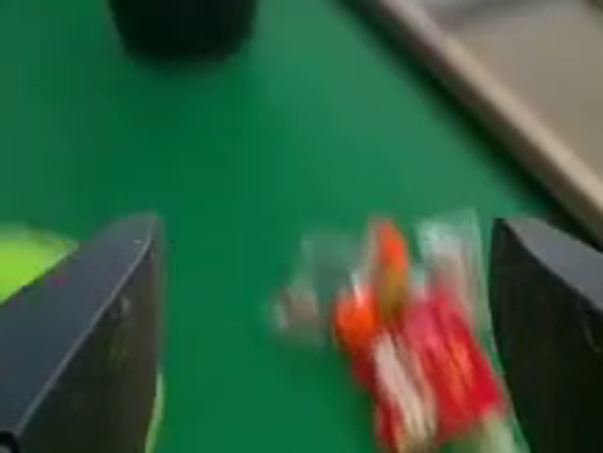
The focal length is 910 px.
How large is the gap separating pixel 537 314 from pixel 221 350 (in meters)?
0.411

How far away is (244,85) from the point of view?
62.7 cm

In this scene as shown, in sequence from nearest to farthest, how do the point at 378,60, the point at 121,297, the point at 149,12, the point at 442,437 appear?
the point at 121,297, the point at 442,437, the point at 149,12, the point at 378,60

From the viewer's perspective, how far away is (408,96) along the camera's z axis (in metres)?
0.628

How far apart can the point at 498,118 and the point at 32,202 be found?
11.97 inches

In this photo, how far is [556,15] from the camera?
6.683 ft

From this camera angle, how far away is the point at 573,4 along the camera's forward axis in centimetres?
206.5

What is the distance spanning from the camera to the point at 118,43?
2.128 feet

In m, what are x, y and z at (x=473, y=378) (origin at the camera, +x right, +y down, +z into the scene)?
(0.084, 0.074, 0.465)

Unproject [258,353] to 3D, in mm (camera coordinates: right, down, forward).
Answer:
(-24, 66, 498)

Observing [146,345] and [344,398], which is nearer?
[146,345]

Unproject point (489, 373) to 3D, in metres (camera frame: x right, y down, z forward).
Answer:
(0.093, 0.071, 0.469)

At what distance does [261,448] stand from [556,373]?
386 millimetres

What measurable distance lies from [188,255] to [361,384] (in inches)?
4.93

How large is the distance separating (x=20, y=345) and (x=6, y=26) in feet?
2.084

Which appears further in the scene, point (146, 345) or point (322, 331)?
point (322, 331)

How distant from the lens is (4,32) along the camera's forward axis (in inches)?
25.64

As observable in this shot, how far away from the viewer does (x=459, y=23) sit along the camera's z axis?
78.18 inches

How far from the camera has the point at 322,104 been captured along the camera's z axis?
0.618m

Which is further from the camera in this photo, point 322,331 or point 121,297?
point 322,331

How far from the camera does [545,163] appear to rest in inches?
22.85

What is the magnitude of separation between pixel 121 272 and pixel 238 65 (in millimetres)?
564

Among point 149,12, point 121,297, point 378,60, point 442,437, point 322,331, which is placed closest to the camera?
point 121,297
